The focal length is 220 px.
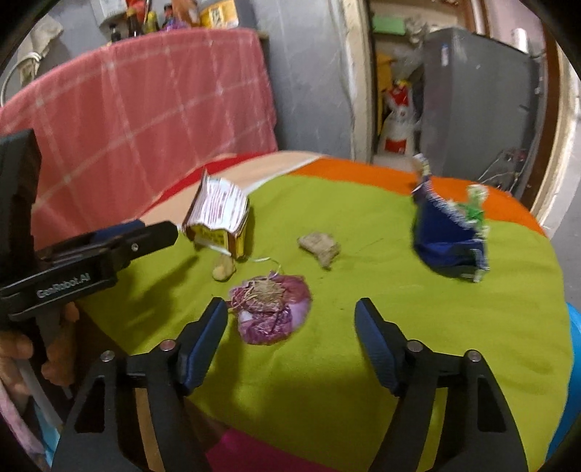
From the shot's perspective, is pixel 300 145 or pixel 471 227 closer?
pixel 471 227

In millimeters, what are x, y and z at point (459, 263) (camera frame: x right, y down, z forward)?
(108, 13, 110)

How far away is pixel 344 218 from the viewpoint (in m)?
0.178

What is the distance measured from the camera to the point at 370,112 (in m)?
0.527

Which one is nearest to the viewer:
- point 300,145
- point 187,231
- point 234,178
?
point 187,231

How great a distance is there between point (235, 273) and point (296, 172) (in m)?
0.131

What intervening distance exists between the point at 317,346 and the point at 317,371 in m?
0.016

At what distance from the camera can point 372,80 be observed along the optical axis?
48.1 cm

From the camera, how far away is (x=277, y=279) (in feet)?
0.475

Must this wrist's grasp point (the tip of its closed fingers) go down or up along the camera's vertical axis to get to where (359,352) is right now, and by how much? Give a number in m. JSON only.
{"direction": "down", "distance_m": 0.023}

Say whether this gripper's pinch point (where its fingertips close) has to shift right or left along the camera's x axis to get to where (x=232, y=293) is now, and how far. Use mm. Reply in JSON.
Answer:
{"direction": "left", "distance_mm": 37}

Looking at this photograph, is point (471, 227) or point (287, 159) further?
point (287, 159)

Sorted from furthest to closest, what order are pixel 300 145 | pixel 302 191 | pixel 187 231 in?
pixel 300 145 > pixel 302 191 > pixel 187 231

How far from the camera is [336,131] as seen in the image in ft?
1.858

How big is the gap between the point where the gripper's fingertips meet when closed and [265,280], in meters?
0.022

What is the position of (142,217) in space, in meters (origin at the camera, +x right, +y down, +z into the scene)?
(-0.166, -0.028, 0.214)

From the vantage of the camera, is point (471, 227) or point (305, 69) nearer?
point (471, 227)

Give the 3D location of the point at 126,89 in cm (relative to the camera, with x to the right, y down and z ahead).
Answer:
(-20.9, -19.7, 17.8)

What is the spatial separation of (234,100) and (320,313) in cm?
43.0

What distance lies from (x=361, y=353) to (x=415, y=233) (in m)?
0.097

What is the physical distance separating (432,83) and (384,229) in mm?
1179

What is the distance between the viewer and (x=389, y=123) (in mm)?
1201

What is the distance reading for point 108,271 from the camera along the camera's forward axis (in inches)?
3.25

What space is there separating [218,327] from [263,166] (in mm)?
211

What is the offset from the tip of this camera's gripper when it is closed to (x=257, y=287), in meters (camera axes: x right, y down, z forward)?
(-0.020, -0.009, 0.005)

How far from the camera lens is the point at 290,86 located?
19.95 inches

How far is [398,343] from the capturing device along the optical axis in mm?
72
